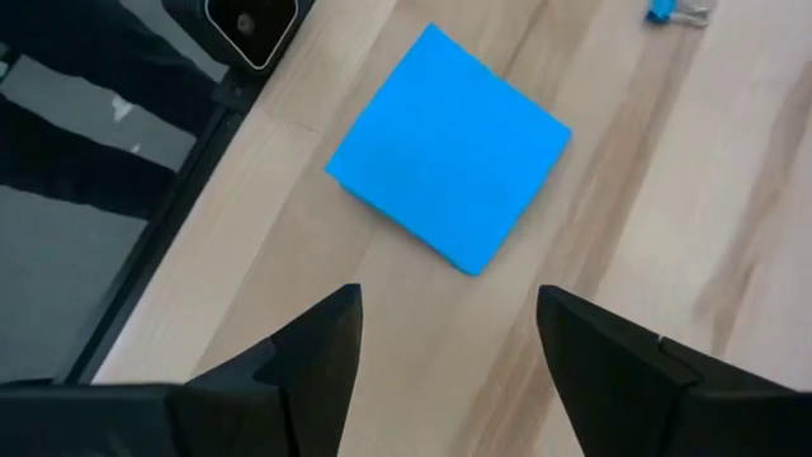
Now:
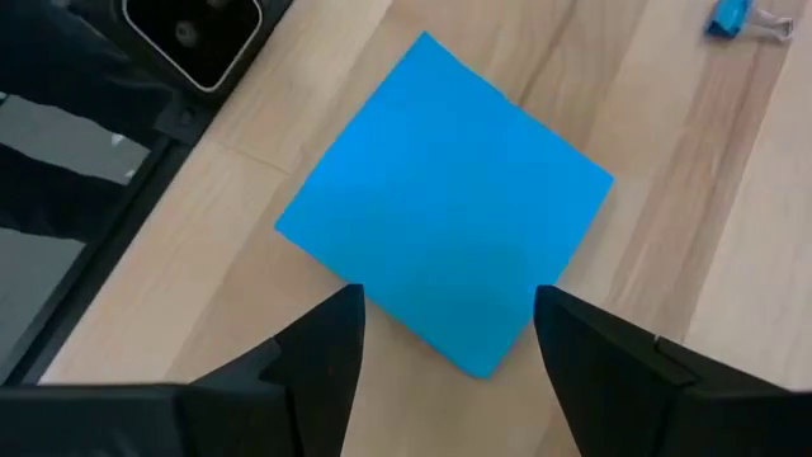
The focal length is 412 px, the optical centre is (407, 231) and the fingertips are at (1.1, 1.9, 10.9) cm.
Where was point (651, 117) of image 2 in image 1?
[601, 85]
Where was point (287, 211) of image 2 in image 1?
[333, 157]
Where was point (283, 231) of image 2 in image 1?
[332, 173]
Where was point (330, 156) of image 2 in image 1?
[366, 118]
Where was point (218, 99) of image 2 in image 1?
[264, 76]
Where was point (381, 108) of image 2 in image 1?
[402, 82]
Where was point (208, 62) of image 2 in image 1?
[259, 46]
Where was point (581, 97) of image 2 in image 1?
[550, 72]
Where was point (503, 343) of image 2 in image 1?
[488, 248]
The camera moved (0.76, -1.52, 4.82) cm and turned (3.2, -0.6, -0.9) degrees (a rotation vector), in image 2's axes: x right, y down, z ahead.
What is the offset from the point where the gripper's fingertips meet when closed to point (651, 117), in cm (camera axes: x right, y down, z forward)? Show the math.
In image 1: (601, 85)
Lens distortion: small
With the camera's turn undone = (601, 85) rotated by (-3.2, 0.6, 0.9) degrees = (605, 113)
Shift in x = 605 − 651 = -46 px
Pixels from centre = 605 − 407 = 198 px
Depth = (focal length × move right − pixels from centre × move ahead) / shift = (412 × 0.76 − 198 × 4.82) / (-46) = (313.12 − 954.36) / (-46) = -641.24 / (-46) = 13.9 cm
Right of the camera = (x − centre x) × depth / focal length = (651 − 407) × 13.9 / 412 = 8.2 cm
Down from the camera = (y − centre y) × depth / focal length = (117 − 231) × 13.9 / 412 = -3.8 cm
From the fingertips = (right, down, depth) − fingertips = (8.2, -3.8, 13.9) − (1.1, 1.9, 10.9) = (7.1, -5.7, 3.0) cm
Between the fingers? no
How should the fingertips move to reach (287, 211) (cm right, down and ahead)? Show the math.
In image 1: (333, 157)
Lens distortion: small
With the camera's turn undone = (333, 157) rotated by (-3.2, 0.6, 0.9) degrees = (339, 180)
Shift in x = 339 − 287 = 52 px
Pixels from centre = 339 − 407 = -68 px
Depth = (focal length × move right − pixels from centre × move ahead) / shift = (412 × 0.76 − (-68) × 4.82) / 52 = (313.12 − (-327.76)) / 52 = 640.88 / 52 = 12.3 cm
Right of the camera = (x − centre x) × depth / focal length = (287 − 407) × 12.3 / 412 = -3.6 cm
Down from the camera = (y − centre y) × depth / focal length = (211 − 231) × 12.3 / 412 = -0.6 cm
From the fingertips = (right, down, depth) − fingertips = (-3.6, -0.6, 12.3) − (1.1, 1.9, 10.9) = (-4.7, -2.5, 1.4) cm
Between the fingers? no
